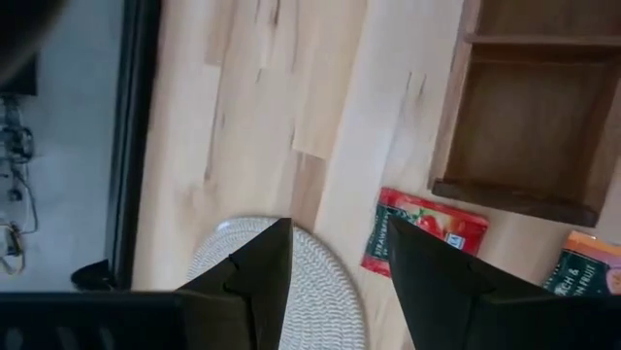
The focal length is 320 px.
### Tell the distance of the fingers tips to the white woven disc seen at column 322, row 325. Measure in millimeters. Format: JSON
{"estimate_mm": 188}

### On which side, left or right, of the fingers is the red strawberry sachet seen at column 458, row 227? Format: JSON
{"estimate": "right"}

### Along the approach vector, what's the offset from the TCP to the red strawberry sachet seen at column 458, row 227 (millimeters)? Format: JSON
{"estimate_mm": 93}

